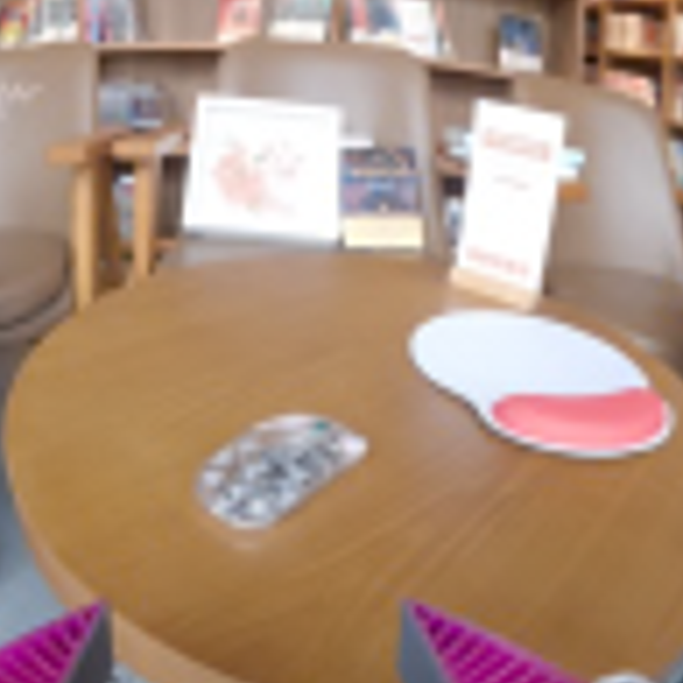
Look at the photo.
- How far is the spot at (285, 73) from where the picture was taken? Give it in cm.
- Roughly 122.6 centimetres.
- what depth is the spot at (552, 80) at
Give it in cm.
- Roughly 128.8 centimetres.
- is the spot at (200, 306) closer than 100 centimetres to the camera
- Yes.
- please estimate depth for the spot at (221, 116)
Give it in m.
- Roughly 1.161 metres.
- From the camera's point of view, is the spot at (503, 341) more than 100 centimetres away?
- No.
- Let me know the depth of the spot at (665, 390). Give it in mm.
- Roughly 541 millimetres.
